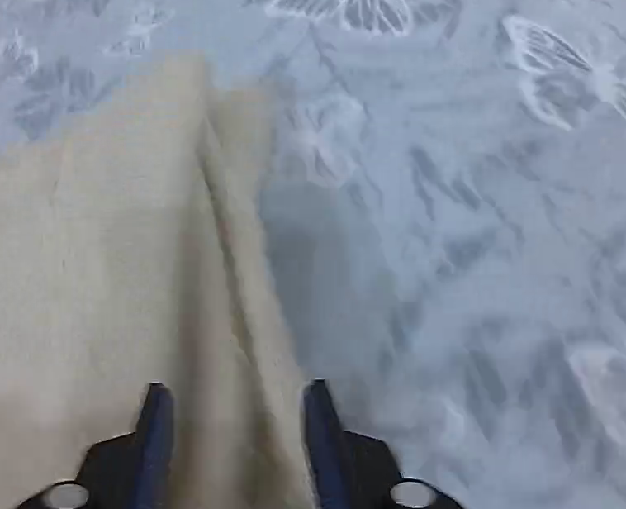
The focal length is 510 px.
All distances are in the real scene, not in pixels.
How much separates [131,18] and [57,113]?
0.111 meters

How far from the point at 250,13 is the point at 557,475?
35.2cm

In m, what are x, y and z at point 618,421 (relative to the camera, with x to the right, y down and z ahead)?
(0.135, 0.069, 0.185)

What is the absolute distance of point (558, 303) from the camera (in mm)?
214

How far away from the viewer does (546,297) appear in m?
0.217

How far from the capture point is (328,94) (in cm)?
29.8

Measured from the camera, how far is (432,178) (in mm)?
257

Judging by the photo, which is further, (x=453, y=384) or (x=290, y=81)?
(x=290, y=81)

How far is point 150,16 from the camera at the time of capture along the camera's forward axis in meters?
0.396

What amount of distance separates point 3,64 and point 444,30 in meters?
0.462

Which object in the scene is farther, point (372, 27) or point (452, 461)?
point (372, 27)

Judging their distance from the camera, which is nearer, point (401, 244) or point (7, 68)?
point (401, 244)

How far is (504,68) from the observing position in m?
0.271

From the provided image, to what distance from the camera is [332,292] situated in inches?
9.77

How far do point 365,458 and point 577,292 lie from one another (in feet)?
0.557

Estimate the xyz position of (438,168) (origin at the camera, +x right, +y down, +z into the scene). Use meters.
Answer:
(0.065, -0.044, 0.258)

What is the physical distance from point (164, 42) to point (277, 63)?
0.375ft

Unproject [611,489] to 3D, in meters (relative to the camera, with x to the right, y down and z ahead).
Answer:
(0.131, 0.096, 0.174)

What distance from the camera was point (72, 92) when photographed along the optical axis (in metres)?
0.388

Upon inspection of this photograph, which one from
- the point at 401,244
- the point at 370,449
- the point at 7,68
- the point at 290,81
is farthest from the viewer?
the point at 7,68

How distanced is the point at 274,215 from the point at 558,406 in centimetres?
17.2

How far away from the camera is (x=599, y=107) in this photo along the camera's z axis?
0.245 m

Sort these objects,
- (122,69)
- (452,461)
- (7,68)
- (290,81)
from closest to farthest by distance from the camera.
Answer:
(452,461), (290,81), (122,69), (7,68)
